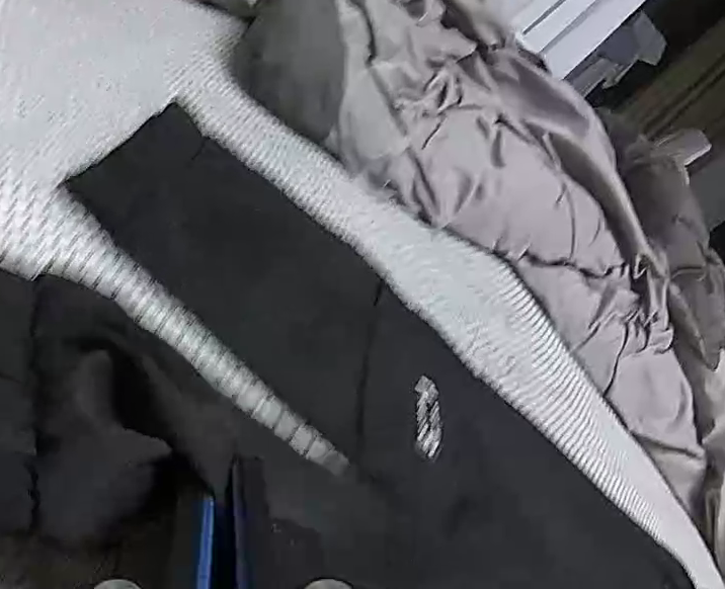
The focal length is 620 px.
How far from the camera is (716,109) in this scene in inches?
161.24

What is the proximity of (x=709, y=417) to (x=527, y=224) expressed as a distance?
1.495ft

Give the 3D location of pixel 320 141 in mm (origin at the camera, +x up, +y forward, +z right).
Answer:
(145, 584, -36)

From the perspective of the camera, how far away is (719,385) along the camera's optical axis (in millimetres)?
897

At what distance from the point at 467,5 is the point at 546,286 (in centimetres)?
40.3

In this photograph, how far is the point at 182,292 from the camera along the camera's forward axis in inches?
12.15

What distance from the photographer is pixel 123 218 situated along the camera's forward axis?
30.0 cm

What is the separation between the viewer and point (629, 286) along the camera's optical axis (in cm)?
88.7

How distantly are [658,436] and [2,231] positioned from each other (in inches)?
34.38

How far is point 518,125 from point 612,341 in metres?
0.32

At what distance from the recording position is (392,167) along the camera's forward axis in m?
0.65

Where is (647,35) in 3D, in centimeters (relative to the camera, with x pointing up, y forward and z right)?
(165.1, 355.3, 192.7)

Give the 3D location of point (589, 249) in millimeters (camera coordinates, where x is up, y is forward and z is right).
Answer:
(65, 846, 323)

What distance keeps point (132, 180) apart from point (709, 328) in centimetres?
92.3

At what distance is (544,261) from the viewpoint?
83.1 cm

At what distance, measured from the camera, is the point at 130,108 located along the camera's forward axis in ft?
1.22

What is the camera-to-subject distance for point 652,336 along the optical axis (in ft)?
2.82
